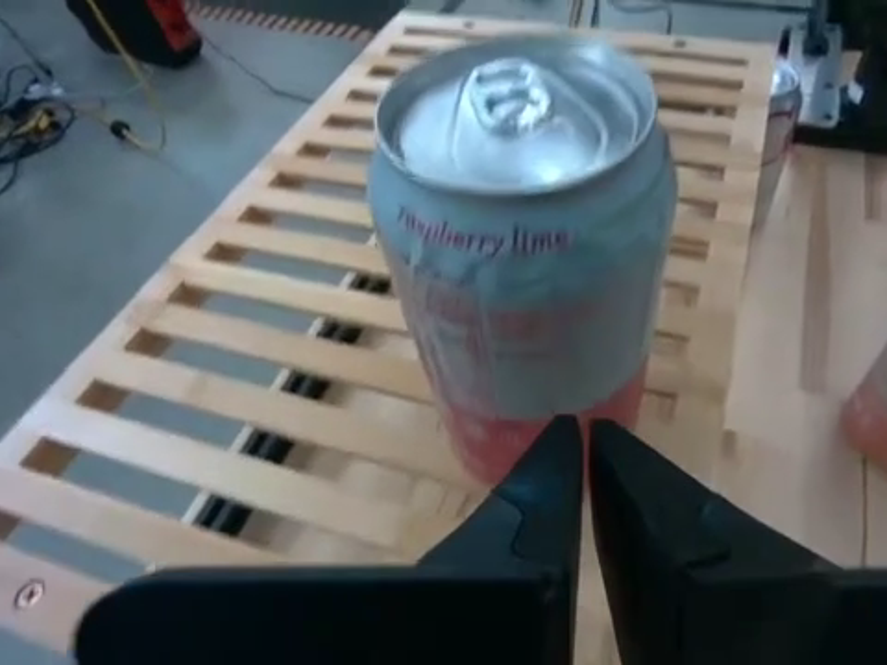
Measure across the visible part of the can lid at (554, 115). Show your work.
Real size: about 5.3 cm
Endpoints: (377, 115), (655, 115)
Size in pixels = 655 - 377 = 278 px
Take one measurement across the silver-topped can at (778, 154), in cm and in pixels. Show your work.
Real size: about 10.6 cm
Endpoints: (772, 204), (790, 63)
Size in pixels = sqrt((790 - 772)^2 + (204 - 63)^2) = 142 px
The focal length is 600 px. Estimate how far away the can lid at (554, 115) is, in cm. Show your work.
Depth = focal length * real size / size in pixels = 600 * 5.3 / 278 = 11.4 cm
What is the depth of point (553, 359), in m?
0.13
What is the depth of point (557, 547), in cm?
6.1
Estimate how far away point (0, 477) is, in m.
0.21
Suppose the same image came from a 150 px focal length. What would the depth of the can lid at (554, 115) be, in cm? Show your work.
Depth = focal length * real size / size in pixels = 150 * 5.3 / 278 = 2.9 cm
